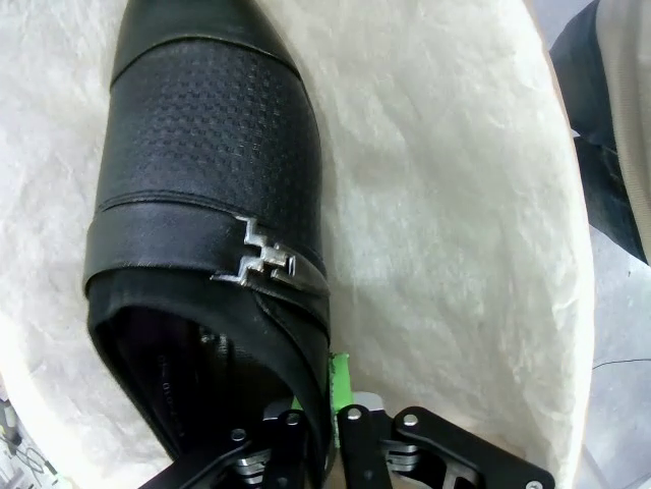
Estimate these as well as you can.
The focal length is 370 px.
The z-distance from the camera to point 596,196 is 358 mm.
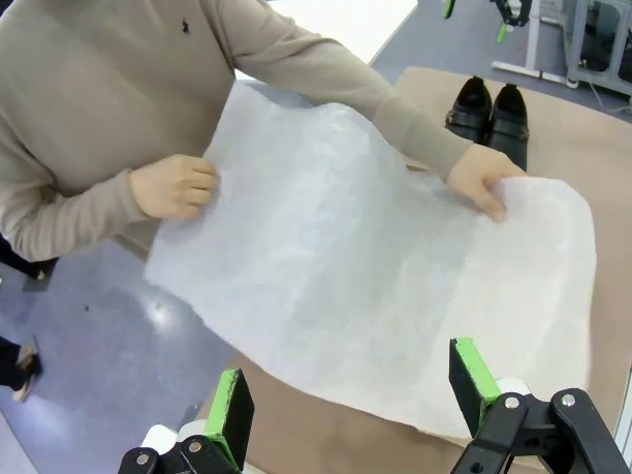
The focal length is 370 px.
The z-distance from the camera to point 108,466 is 1420 mm.
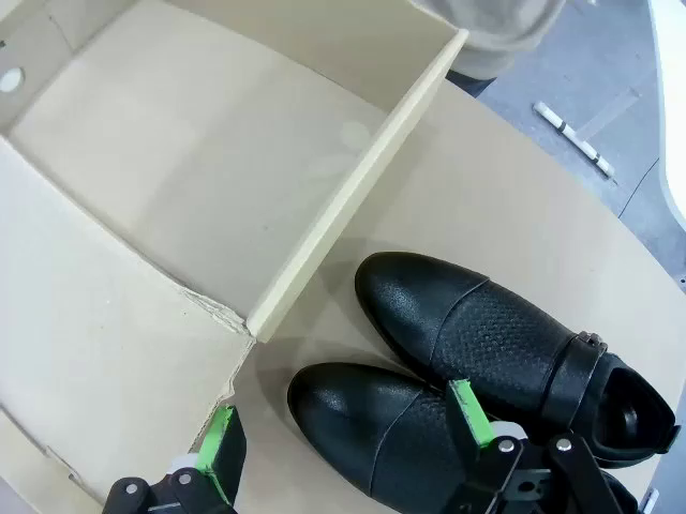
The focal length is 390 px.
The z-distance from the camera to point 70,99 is 272 mm.
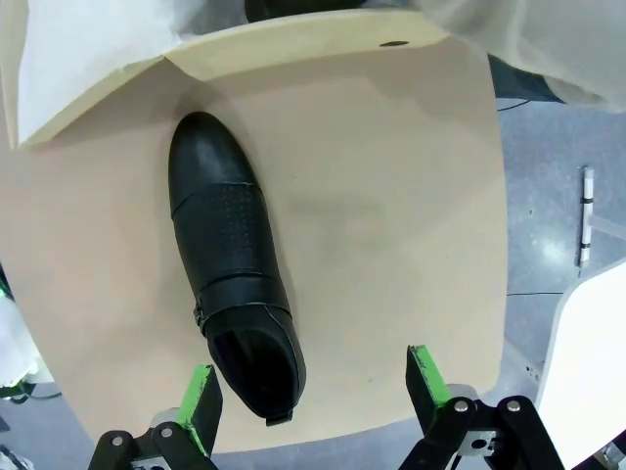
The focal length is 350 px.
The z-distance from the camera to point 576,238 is 1355 mm.
